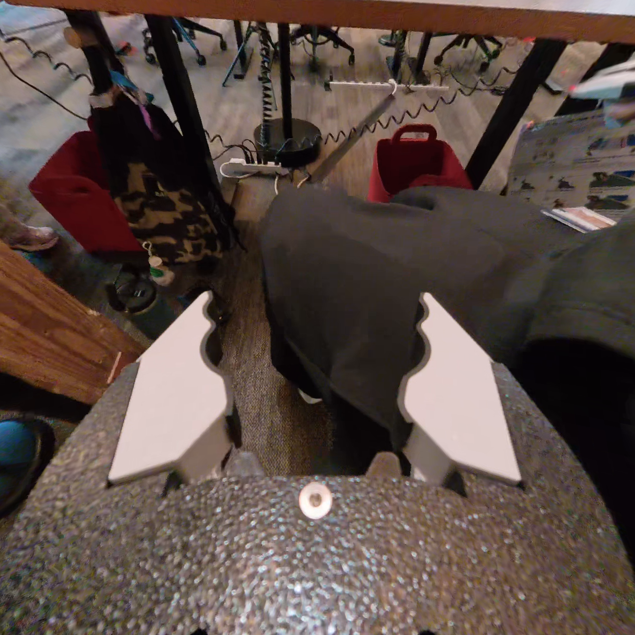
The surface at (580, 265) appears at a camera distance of 14.0 centimeters.
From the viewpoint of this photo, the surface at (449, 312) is 17.8 centimeters away.
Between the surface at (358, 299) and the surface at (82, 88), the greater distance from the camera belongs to the surface at (82, 88).
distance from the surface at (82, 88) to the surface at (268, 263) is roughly 269.1 centimeters
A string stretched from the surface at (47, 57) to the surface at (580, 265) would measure 355.3 centimeters.
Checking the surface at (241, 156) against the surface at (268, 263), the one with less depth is the surface at (268, 263).
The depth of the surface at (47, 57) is 206.5 centimeters.
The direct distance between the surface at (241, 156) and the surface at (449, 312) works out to 166.2 centimeters.
